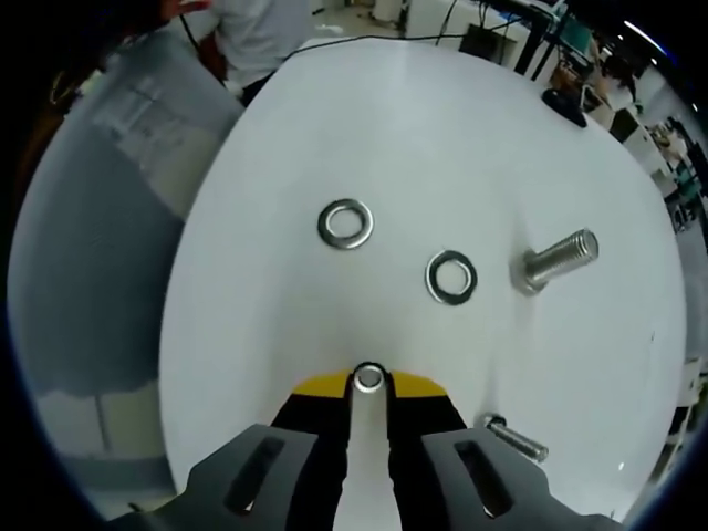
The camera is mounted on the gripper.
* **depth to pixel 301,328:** 13 cm.
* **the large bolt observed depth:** 10 cm.
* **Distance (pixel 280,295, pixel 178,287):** 9 cm.
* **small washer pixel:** 367,377
